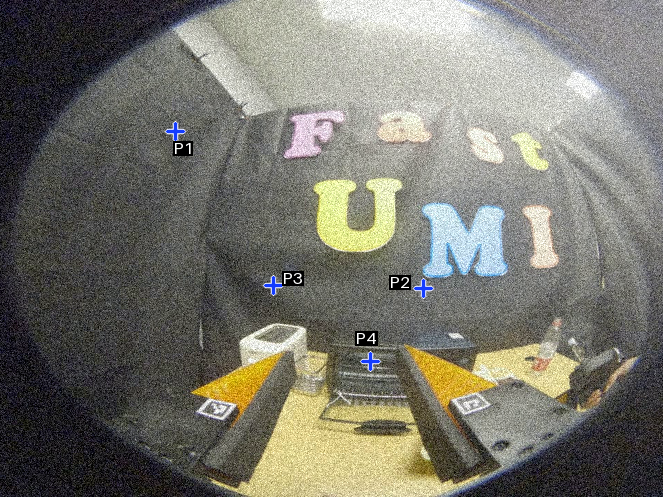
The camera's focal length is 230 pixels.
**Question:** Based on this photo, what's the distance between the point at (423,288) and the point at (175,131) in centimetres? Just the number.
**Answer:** 132.0

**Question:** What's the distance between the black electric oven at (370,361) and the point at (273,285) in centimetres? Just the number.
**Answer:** 49.3

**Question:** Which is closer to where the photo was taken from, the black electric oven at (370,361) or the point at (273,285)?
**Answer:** black electric oven at (370,361)

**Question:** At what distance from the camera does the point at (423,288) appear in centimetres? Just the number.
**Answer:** 74.9

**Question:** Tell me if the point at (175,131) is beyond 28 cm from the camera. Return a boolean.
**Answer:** True

